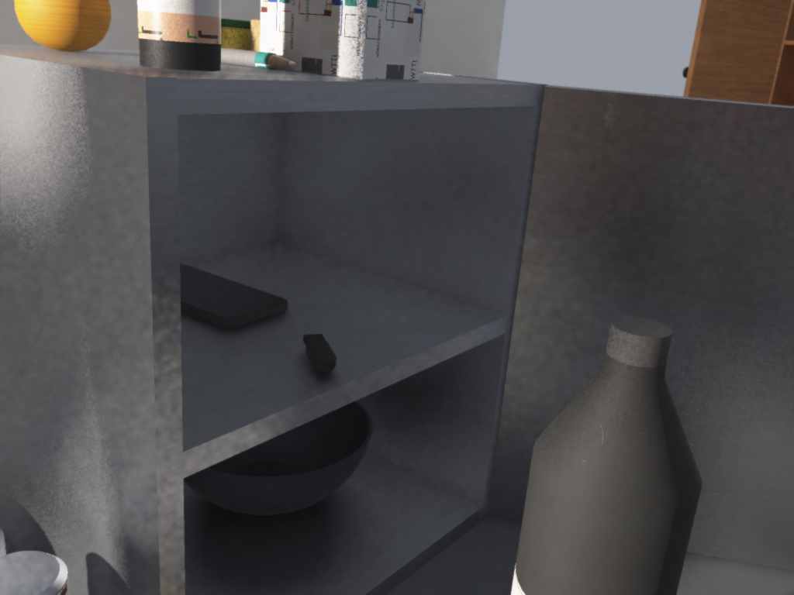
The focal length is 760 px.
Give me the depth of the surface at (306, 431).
0.799 m.
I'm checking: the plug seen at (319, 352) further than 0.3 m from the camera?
Yes.
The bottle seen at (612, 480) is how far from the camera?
0.370 m.
